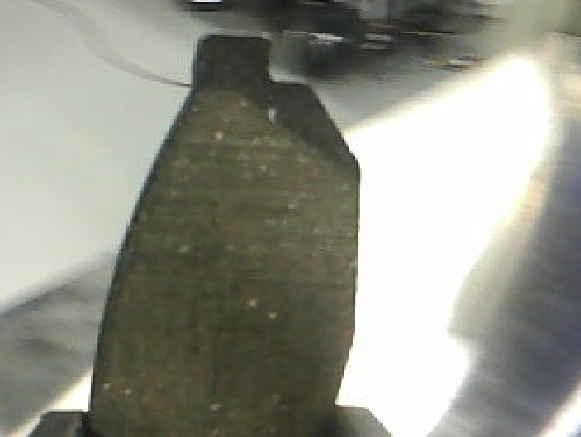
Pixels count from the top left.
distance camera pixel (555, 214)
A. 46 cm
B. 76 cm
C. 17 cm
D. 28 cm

A.

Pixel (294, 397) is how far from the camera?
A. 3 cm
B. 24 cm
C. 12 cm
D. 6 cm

C.

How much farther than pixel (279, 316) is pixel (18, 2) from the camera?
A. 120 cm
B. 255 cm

B.

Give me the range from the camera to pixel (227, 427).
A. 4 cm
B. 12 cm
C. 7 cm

B.

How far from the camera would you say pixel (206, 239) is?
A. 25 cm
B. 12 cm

B.

